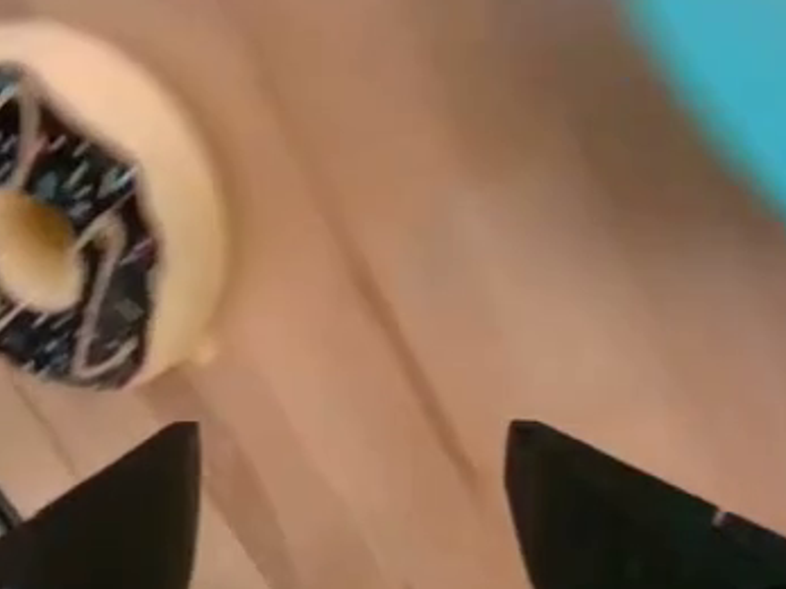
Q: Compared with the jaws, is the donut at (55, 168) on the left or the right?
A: Left.
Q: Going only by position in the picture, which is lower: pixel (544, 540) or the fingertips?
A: Pixel (544, 540).
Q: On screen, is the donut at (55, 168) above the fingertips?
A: Yes.
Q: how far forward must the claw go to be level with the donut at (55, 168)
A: Around 0.047 metres.
